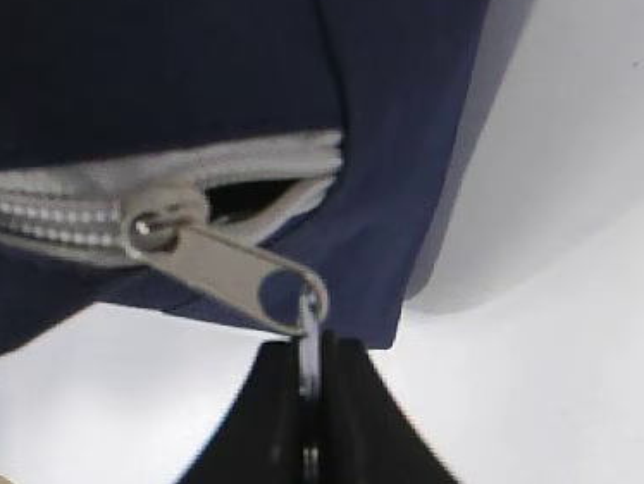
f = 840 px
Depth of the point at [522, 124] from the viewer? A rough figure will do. The point at [522, 124] lies at roughly 23 cm from the camera.
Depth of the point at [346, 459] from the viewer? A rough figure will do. The point at [346, 459] lies at roughly 9 cm from the camera.
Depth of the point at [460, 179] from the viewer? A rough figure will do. The point at [460, 179] lies at roughly 24 cm from the camera.
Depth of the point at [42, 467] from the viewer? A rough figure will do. The point at [42, 467] lies at roughly 37 cm from the camera.
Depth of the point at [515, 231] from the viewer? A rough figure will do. The point at [515, 231] lies at roughly 23 cm from the camera.
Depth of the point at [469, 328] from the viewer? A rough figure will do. The point at [469, 328] lies at roughly 25 cm from the camera.
